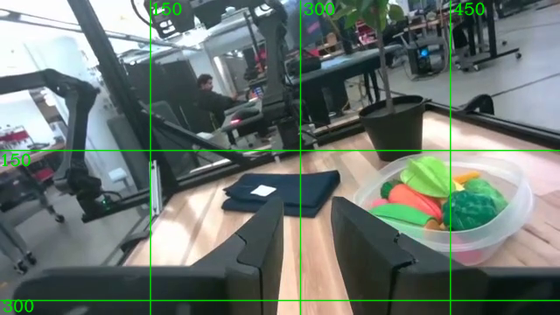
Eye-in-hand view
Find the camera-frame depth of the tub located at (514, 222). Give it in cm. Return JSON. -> {"estimate_cm": 26}
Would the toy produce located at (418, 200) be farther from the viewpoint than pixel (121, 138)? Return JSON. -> {"estimate": false}
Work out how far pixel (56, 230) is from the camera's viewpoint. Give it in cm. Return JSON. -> {"estimate_cm": 350}
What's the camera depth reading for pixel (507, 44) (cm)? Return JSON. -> {"estimate_cm": 502}
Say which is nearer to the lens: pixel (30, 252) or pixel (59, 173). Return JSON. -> {"estimate": "pixel (59, 173)"}
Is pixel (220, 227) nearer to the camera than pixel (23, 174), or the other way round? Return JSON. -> {"estimate": "pixel (220, 227)"}
